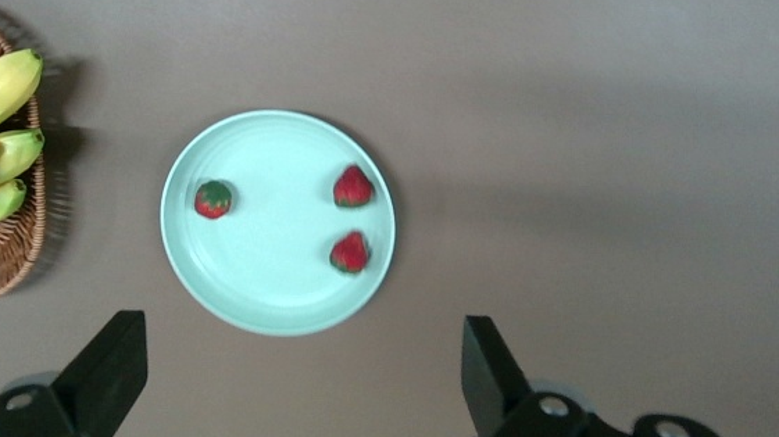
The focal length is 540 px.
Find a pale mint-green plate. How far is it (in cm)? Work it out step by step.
Pixel: (256, 265)
Edges: (161, 222), (395, 222)
Size in pixels = 395 - 161 = 234 px
True size: about 19.6 cm
Depth = focal length * true size / size in pixels = 540 * 19.6 / 234 = 45.2 cm
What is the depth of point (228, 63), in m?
0.447
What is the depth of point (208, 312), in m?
0.499
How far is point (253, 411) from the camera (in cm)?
51.8
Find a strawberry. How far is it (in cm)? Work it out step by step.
Pixel: (352, 192)
Edges: (337, 204), (365, 176)
Size in pixels = sqrt((365 - 337)^2 + (204 - 176)^2) = 40 px
True size: about 3.3 cm
Depth = focal length * true size / size in pixels = 540 * 3.3 / 40 = 44.5 cm
